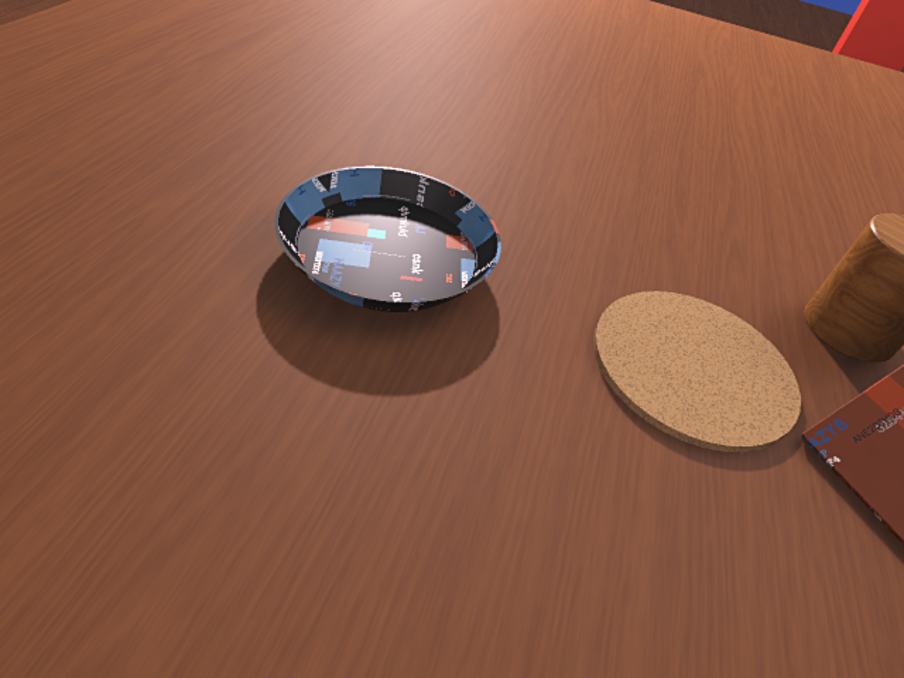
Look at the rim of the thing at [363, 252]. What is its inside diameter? 10.1 cm
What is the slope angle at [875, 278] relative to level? 90°
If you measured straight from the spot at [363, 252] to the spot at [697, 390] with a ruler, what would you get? 16.2 cm
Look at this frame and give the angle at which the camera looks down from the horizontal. 44°
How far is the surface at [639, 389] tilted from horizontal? 0°
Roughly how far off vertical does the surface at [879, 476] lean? 47°
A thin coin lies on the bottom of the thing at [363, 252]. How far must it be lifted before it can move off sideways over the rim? 1.2 cm
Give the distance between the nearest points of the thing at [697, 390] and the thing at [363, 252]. 5.4 cm
